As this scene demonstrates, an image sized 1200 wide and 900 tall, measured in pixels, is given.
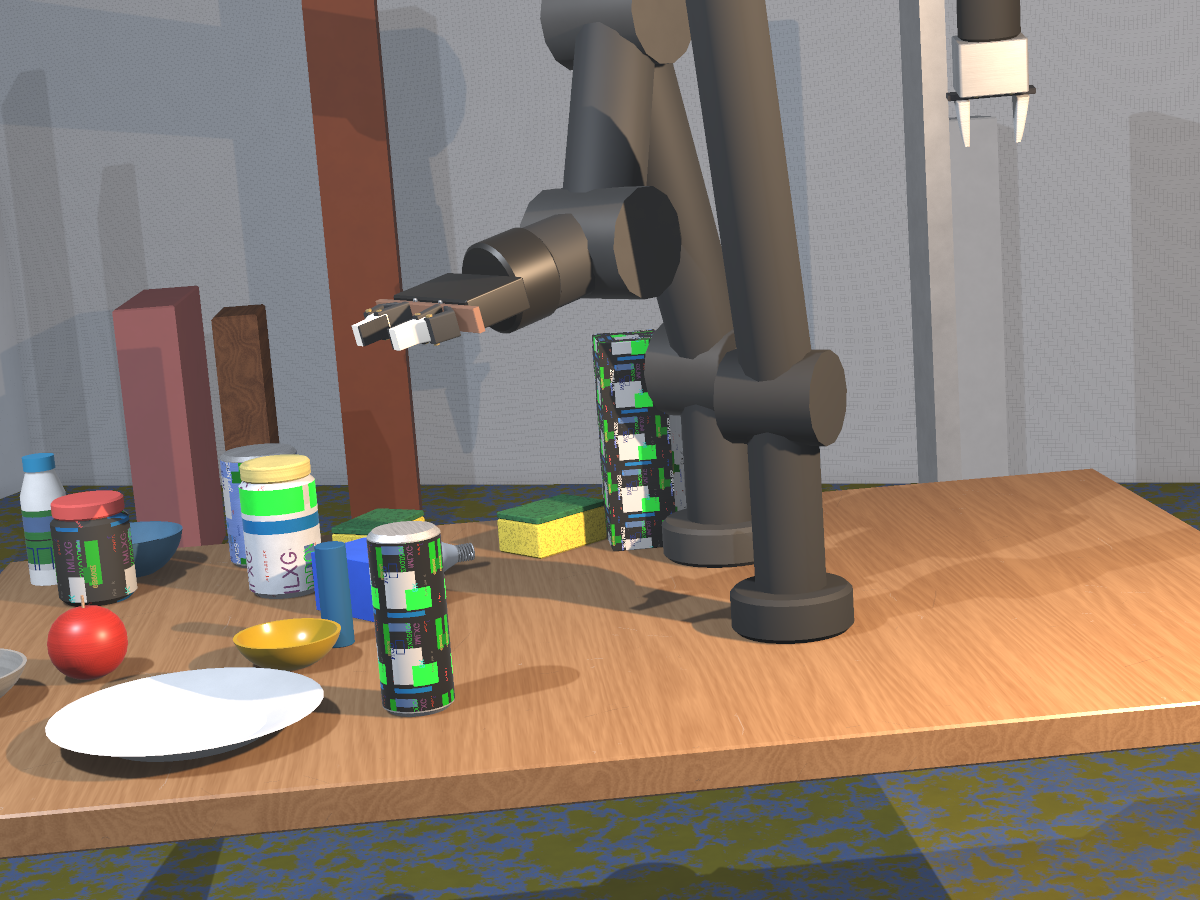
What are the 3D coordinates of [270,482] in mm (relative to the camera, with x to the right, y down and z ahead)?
(-293, 29, 1741)

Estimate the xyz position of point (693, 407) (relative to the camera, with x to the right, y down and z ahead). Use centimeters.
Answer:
(8.4, -3.8, 176.4)

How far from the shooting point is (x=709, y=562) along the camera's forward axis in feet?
5.77

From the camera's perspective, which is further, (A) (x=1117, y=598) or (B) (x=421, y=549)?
(A) (x=1117, y=598)

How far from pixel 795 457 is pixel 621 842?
1.42m

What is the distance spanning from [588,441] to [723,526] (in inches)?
137.69

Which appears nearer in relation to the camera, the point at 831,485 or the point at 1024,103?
the point at 1024,103

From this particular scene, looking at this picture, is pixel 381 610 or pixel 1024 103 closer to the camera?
pixel 381 610

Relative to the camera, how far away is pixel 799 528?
59.74 inches

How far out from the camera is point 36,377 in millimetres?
5755

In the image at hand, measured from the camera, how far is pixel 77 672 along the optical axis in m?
1.53

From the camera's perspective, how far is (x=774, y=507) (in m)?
1.52

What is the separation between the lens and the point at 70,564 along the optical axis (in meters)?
1.77

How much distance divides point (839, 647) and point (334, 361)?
4073mm

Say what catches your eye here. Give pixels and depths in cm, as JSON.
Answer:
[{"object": "box", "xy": [631, 443], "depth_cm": 183.2}, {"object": "bottle", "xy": [39, 515], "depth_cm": 186.4}]

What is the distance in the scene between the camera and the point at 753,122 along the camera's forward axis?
4.667 feet

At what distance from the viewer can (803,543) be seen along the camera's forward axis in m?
1.52

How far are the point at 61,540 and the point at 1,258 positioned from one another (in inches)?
163.54
